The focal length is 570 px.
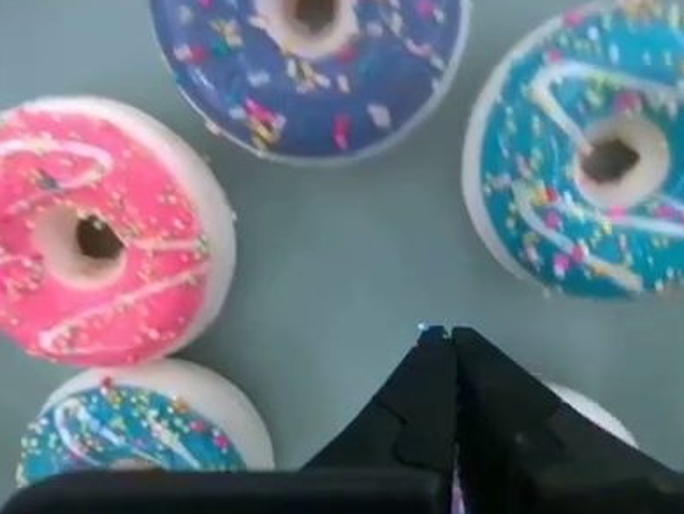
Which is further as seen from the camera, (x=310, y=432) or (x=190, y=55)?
(x=310, y=432)

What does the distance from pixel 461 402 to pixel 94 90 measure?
0.271ft

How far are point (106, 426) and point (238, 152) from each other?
5.4 cm

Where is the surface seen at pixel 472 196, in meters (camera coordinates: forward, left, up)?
(0.091, -0.021, 0.010)

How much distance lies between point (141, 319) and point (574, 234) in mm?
72

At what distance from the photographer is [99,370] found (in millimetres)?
109

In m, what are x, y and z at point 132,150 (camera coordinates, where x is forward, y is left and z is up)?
(0.090, 0.031, 0.016)

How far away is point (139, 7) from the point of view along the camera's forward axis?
10.0cm

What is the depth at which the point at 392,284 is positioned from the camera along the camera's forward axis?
11.1 cm

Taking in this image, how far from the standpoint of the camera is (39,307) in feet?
0.328

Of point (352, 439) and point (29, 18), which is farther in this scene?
point (29, 18)

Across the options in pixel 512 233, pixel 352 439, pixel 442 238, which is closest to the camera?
pixel 352 439

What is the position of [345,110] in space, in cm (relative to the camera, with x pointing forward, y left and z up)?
(8.3, -0.1, 2.1)

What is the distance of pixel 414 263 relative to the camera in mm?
110

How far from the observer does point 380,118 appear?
8.3 cm

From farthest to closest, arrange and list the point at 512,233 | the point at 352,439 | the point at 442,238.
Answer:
the point at 442,238 → the point at 512,233 → the point at 352,439

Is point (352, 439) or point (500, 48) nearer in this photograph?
point (352, 439)

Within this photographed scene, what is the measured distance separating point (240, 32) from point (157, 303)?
45mm

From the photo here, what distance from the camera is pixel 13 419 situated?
122mm

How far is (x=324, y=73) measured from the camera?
3.27 inches

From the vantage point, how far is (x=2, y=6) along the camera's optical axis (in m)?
0.100

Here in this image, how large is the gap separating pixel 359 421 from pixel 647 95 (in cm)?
6.3
